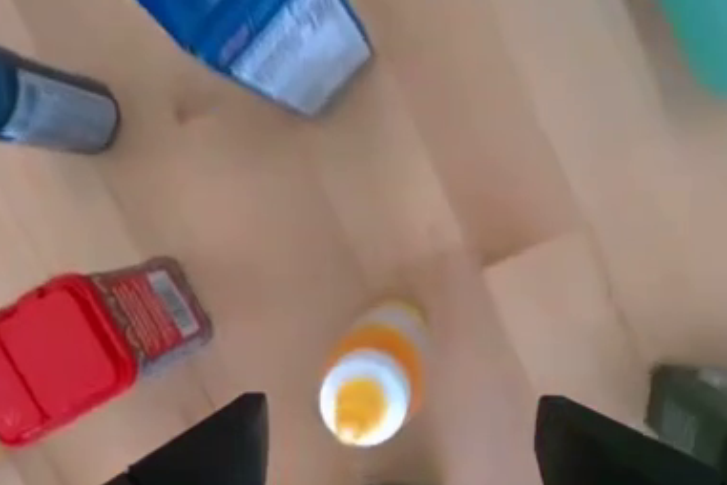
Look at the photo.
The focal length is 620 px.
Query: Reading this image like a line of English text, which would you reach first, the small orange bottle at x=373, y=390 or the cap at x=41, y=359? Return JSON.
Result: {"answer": "the cap"}
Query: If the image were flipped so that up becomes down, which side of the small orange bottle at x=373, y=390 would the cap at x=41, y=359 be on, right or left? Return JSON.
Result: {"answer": "left"}
